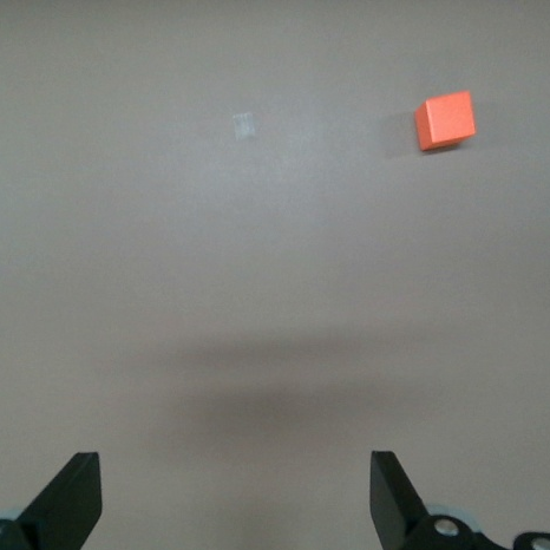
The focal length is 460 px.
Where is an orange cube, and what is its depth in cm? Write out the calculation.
Location: (444, 118)
Edge pixels: (440, 95), (449, 144)
Apparent size = √((449 − 440)² + (144 − 95)²) = 50 px
True size ≈ 5.5 cm
Depth = focal length × true size ÷ apparent size = 460 × 5.5 ÷ 50 = 50.6 cm
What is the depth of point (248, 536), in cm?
63.1
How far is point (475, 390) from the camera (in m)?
0.592
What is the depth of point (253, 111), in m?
0.564
